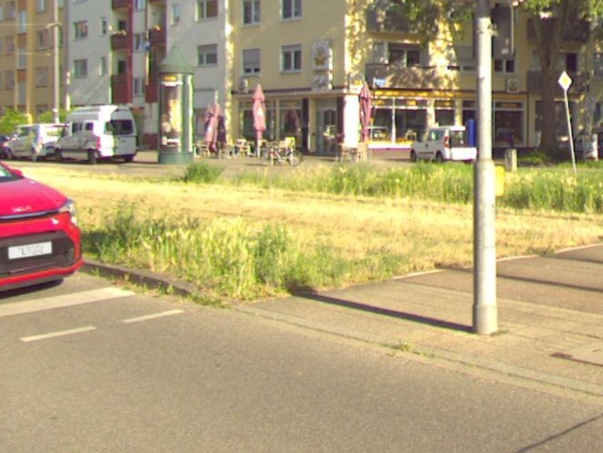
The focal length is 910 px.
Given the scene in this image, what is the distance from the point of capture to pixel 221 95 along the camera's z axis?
5629cm

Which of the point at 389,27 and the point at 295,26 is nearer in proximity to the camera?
the point at 389,27

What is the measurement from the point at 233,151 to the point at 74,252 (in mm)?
47993

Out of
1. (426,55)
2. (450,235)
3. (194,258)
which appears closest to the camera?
(194,258)

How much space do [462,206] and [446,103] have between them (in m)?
34.1

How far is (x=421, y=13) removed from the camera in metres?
43.6

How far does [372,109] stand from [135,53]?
23.9 meters

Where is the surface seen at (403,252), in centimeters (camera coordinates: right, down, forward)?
(114, 29, 1032)

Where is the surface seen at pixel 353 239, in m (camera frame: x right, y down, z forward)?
(0.67, 0.17, 11.78)

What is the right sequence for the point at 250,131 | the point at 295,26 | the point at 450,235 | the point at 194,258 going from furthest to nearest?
the point at 250,131
the point at 295,26
the point at 450,235
the point at 194,258

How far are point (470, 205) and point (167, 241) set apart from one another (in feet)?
26.0

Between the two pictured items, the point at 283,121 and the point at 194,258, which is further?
the point at 283,121

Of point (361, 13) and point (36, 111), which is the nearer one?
point (361, 13)

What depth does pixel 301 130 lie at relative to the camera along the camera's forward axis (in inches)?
1995

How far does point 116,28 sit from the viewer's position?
68.2 m

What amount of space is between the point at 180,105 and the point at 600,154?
19.1 meters

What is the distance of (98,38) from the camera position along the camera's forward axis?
6934 cm

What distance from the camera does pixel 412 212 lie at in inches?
618

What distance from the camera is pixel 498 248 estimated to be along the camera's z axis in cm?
1028

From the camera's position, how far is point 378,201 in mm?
17865

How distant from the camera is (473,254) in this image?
32.8 ft

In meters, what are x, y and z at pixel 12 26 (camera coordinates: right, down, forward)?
(-23.56, -16.49, 82.31)

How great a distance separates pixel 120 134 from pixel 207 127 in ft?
21.6
